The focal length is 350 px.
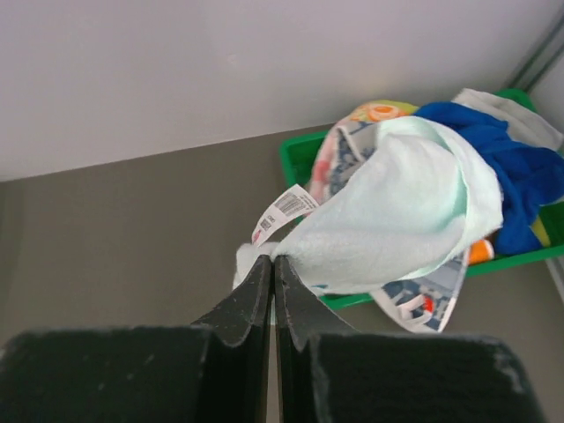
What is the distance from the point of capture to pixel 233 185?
552 millimetres

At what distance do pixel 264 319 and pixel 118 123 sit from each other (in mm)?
507

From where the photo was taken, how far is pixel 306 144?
506 mm

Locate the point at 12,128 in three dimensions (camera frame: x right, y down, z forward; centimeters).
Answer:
(-37.5, -12.0, 47.6)

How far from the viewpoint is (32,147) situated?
518 millimetres

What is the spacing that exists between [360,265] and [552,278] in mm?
472

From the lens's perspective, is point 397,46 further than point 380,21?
Yes

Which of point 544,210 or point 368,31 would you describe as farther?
point 544,210

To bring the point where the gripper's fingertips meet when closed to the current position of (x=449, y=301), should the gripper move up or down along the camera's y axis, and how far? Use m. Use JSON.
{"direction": "down", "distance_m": 0.084}

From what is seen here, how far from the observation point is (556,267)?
1.559ft

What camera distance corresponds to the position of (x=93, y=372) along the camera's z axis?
0.031m

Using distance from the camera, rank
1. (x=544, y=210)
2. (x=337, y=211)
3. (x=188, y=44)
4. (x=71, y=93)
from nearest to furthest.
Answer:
(x=337, y=211), (x=188, y=44), (x=71, y=93), (x=544, y=210)

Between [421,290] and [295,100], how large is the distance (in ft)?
1.037

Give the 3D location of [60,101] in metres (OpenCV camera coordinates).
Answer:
(-0.289, -0.147, 0.445)

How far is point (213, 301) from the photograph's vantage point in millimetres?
489

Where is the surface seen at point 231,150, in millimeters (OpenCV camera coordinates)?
(-84, -107, 575)

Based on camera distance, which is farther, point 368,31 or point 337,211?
point 368,31

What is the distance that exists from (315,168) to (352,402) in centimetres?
45.1

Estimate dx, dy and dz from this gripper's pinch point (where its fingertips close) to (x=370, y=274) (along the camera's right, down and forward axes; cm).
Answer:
(4.2, 0.6, 0.0)

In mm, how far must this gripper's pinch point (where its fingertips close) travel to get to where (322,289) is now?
25

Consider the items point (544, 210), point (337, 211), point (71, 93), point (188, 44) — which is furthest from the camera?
point (544, 210)

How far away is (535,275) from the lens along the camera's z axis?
0.472 metres

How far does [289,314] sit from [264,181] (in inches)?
18.64

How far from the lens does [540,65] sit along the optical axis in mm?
486

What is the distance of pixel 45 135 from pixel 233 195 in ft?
0.937

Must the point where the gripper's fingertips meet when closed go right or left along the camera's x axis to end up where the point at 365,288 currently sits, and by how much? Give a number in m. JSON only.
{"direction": "right", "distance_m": 0.041}

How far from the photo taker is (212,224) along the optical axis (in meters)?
0.531
